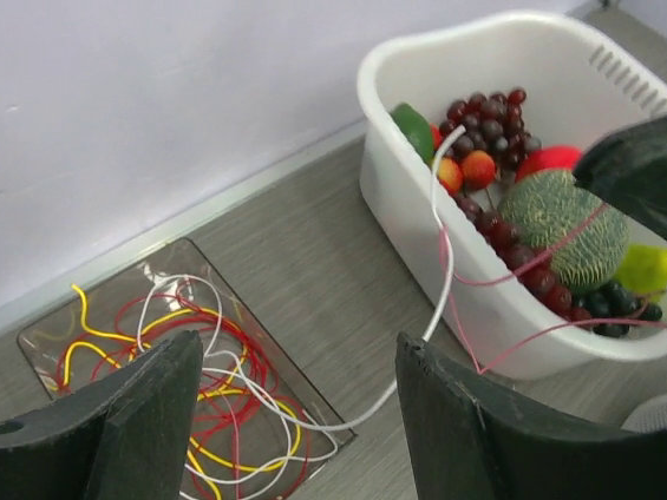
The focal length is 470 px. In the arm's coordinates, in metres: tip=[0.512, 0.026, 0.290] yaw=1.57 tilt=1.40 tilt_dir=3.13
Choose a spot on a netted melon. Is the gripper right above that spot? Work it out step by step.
Netted melon: pixel (544, 203)
Going straight down, the gripper lands at: (283, 469)
Offset right in the image: about 0.219 m
Offset up in the image: about 0.200 m
Image right, in the arm's axes = (cos(yaw), sin(yaw)) = (cos(1.57), sin(1.57)) = (0.001, 1.000)
Image up, in the arm's axes = (-sin(yaw), cos(yaw)) = (-1.000, 0.001)
Move = offset right * image right + offset up * image up = 0.219 * (0.001, 1.000) + 0.200 * (-1.000, 0.001) = (-0.200, 0.219) m
Target = tip + move = (0.512, 0.026) + (-0.200, 0.219) = (0.312, 0.245) m
Distance to move = sqrt((-0.200)^2 + 0.219^2) = 0.297 m
Lined up (within 0.02 m)? 0.297 >= 0.02, so no
